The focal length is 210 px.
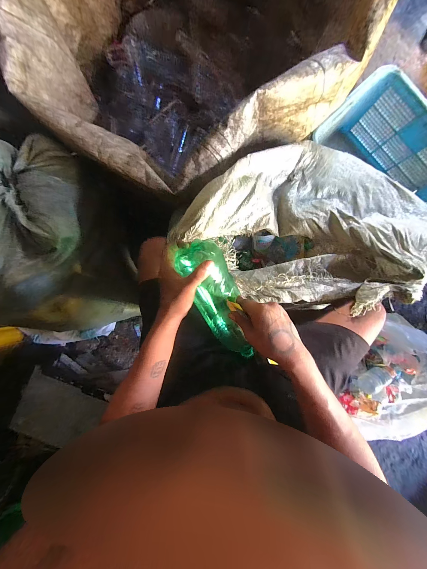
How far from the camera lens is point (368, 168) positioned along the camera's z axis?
23.92 inches

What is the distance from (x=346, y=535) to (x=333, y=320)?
37.9cm

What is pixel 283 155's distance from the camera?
0.590 meters

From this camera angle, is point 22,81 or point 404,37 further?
point 404,37

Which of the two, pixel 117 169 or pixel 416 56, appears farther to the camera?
pixel 416 56

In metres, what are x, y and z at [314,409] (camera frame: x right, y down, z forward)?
(0.147, 0.182, 0.306)

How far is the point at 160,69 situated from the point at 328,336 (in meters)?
1.234

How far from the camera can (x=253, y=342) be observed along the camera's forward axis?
0.344 metres

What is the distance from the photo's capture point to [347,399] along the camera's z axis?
0.855 meters

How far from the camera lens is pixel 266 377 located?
482 mm

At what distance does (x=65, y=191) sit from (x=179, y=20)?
928 millimetres

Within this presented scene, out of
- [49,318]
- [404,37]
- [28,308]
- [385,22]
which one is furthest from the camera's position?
[404,37]

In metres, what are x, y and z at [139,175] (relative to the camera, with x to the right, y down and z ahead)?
(-0.191, -0.281, 0.539)

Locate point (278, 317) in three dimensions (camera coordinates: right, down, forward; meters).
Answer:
(0.102, 0.052, 0.329)

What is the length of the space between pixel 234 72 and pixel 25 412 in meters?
1.654

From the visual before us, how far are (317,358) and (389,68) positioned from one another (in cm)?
99.0

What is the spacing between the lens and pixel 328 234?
1.859 ft

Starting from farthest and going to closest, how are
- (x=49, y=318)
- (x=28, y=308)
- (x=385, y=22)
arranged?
(x=49, y=318) → (x=28, y=308) → (x=385, y=22)

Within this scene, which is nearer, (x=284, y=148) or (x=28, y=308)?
(x=284, y=148)

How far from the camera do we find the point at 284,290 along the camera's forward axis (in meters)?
0.563

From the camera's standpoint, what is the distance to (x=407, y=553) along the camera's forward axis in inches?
9.60

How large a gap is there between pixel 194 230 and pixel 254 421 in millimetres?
403

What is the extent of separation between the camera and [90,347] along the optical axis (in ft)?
3.379
